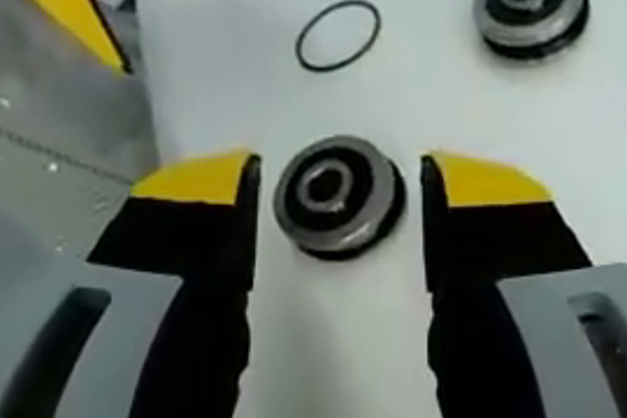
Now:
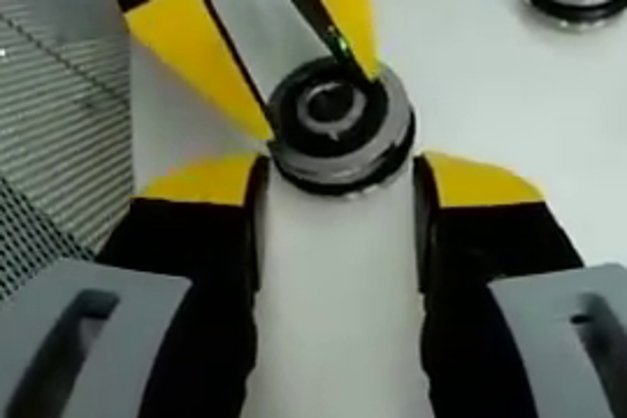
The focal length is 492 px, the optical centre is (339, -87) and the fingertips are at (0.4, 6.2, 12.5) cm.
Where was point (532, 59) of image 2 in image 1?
[505, 97]
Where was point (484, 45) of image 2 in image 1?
[457, 95]
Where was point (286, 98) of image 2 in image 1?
[289, 186]
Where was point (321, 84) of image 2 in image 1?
[316, 167]
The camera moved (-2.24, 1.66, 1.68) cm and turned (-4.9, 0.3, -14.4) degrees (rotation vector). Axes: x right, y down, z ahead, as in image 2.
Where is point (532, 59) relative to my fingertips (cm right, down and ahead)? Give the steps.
In image 1: (505, 97)
Lens distortion: too large to triangulate
Estimated depth ≈ 14.5 cm
Right of the camera ≈ 6.2 cm
Down from the camera ≈ 4.7 cm
Offset = (right, down, depth) − fingertips = (6.2, 4.7, 14.5) − (0.4, 6.2, 12.5) = (5.8, -1.5, 2.0) cm
Between the fingers? no
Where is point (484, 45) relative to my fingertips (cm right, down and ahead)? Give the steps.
In image 1: (457, 95)
Lens distortion: noticeable, but triangulation still works here
Corrected for the turn = (457, 95) rotated by (4.9, -0.3, 14.4) degrees = (409, 71)
Shift in x = 409 − 484 = -75 px
Pixels from centre = 409 − 339 = 70 px
Depth = (focal length × move right − pixels from centre × move ahead) / shift = (492 × (-2.24) − 70 × 1.68) / (-75) = (-1102.08 − 117.6) / (-75) = -1219.68 / (-75) = 16.3 cm
Right of the camera ≈ 5.1 cm
Down from the camera ≈ 4.6 cm
Offset = (right, down, depth) − fingertips = (5.1, 4.6, 16.3) − (0.4, 6.2, 12.5) = (4.7, -1.6, 3.8) cm
Between the fingers? no
